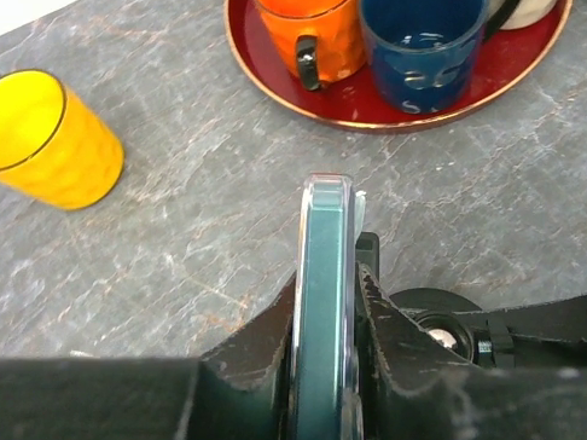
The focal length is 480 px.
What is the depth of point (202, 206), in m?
0.391
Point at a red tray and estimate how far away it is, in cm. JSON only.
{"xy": [349, 104], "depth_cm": 39.7}
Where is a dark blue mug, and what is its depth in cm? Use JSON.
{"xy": [426, 23], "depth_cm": 37.9}
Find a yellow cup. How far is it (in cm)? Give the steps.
Location: (27, 132)
Opposite edges: (18, 189), (69, 89)
Apparent size = √((69 − 18)² + (189 − 89)²) = 112 px
Actual size ≈ 8.4 cm
Distance = focal length × actual size ÷ apparent size = 480 × 8.4 ÷ 112 = 36.0 cm
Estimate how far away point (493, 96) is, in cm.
35.4
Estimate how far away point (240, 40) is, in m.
0.429
